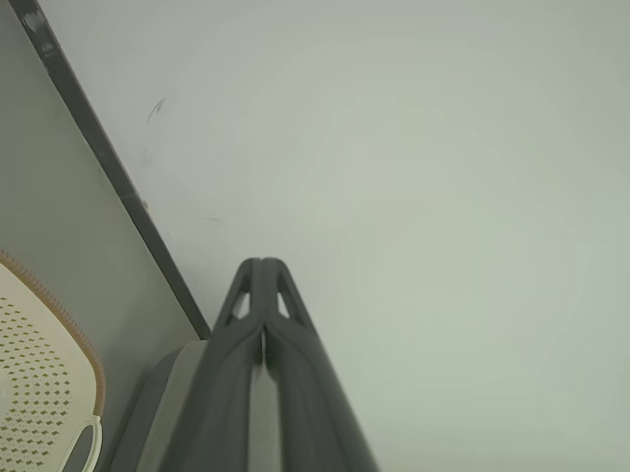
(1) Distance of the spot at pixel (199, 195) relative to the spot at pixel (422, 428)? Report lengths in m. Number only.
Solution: 0.937
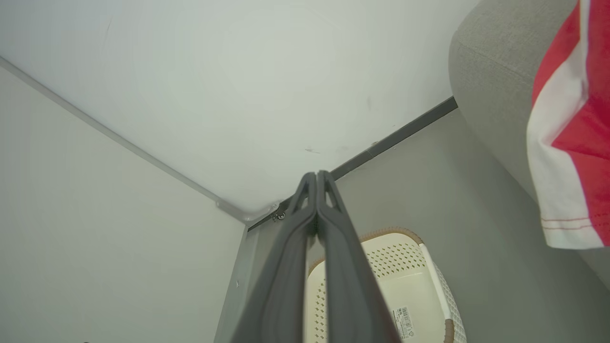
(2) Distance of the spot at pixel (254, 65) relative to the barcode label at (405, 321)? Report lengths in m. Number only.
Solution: 0.771
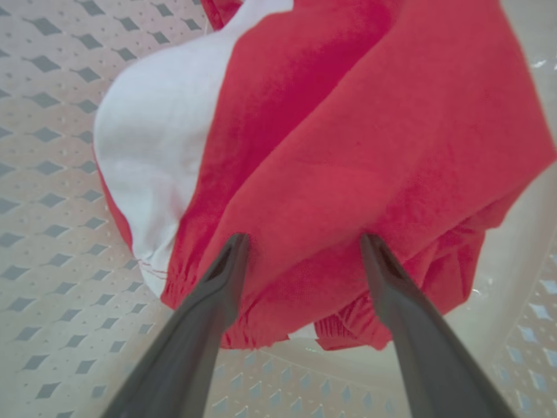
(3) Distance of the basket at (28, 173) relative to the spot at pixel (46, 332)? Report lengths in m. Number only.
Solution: 0.069
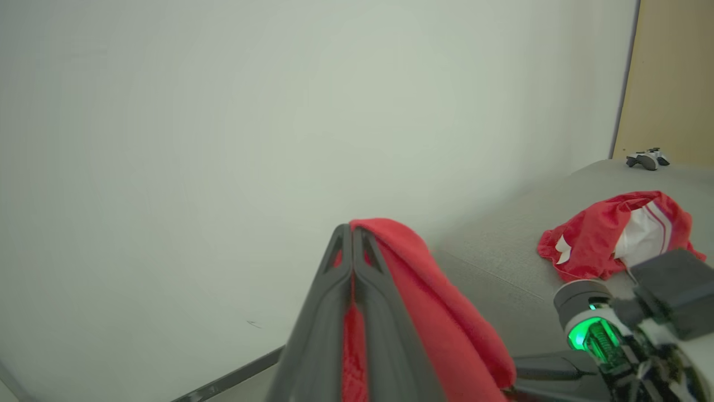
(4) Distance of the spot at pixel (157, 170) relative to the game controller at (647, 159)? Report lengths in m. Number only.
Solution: 1.496
